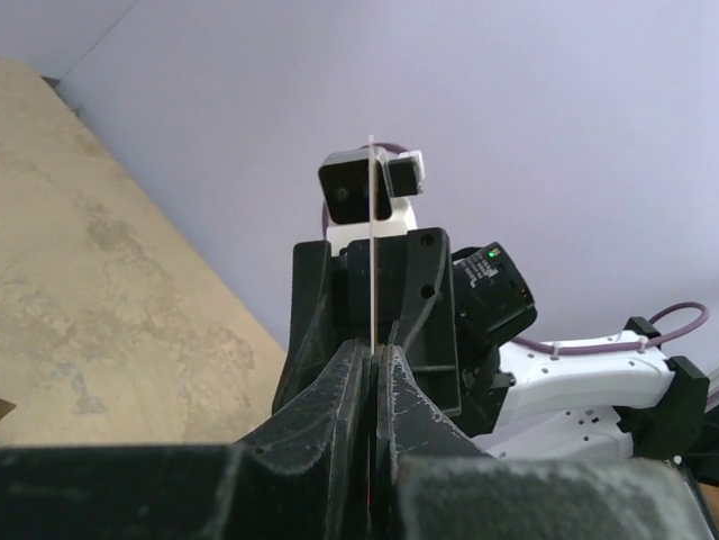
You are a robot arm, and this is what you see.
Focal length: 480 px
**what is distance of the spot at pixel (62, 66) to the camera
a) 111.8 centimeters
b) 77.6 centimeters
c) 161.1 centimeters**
b

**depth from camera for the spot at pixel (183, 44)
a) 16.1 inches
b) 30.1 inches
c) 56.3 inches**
b

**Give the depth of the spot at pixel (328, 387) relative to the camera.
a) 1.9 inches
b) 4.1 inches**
b

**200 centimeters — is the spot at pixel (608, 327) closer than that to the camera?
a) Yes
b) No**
a

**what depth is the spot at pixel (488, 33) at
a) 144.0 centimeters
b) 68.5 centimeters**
b

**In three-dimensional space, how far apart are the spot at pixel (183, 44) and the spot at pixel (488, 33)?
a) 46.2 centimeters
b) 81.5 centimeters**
a

